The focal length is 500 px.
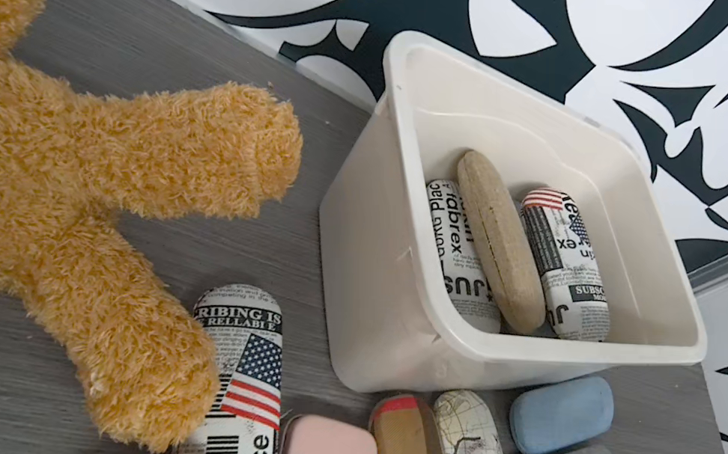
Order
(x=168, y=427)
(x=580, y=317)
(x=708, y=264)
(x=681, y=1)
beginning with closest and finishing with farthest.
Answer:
(x=168, y=427), (x=580, y=317), (x=681, y=1), (x=708, y=264)

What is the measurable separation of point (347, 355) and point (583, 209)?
0.302 metres

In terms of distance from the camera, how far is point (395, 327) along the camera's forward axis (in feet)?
1.032

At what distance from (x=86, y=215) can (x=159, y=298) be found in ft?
0.189

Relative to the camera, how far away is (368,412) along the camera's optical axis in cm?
40.8

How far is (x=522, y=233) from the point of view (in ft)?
1.378

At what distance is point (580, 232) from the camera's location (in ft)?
1.503

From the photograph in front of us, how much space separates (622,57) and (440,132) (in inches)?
10.71

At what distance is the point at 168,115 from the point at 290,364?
190 mm

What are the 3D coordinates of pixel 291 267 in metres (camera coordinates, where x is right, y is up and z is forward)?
(-0.058, -0.034, 0.440)

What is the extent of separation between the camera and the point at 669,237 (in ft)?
1.442

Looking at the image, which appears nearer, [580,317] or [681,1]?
[580,317]

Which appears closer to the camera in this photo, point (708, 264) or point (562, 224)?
point (562, 224)

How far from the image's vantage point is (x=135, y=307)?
295 millimetres

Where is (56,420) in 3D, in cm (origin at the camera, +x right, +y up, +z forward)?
(-17.5, -10.7, 31.5)

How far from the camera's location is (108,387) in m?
0.280

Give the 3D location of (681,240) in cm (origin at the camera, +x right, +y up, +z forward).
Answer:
(54.5, -2.1, 79.0)

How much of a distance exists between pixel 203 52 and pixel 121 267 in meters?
0.267

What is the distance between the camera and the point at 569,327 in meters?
0.414

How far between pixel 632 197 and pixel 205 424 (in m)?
0.423

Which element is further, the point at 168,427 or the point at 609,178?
the point at 609,178

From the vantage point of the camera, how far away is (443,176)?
476 mm

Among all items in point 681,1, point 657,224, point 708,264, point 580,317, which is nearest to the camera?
point 580,317
